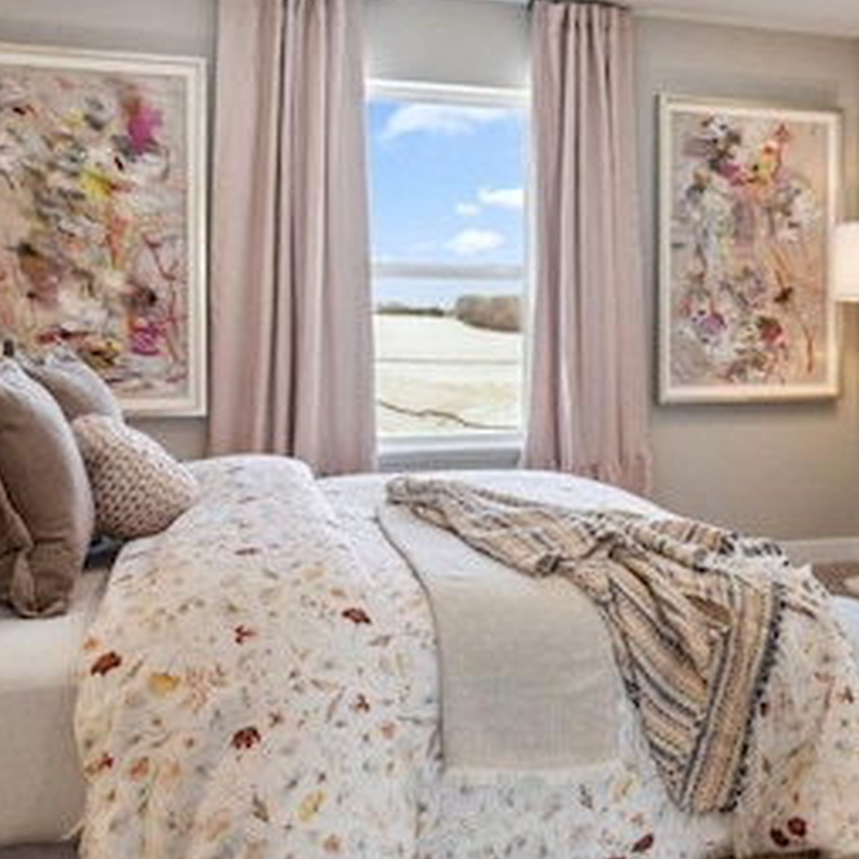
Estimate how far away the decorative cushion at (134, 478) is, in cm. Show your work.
Endpoints: (93, 413), (125, 544)
Actual size ≈ 27.3 cm
Size in pixels = √((125 - 93)² + (544 - 413)²) = 135 px
Focal length ≈ 1060 px
Depth = focal length · actual size / size in pixels = 1060 · 27.3 / 135 = 214.4 cm
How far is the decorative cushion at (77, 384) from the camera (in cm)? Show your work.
Endpoints: (17, 357), (124, 415)
Actual size ≈ 27.6 cm
Size in pixels = √((124 - 17)² + (415 - 357)²) = 122 px
Depth = focal length · actual size / size in pixels = 1060 · 27.6 / 122 = 239.8 cm
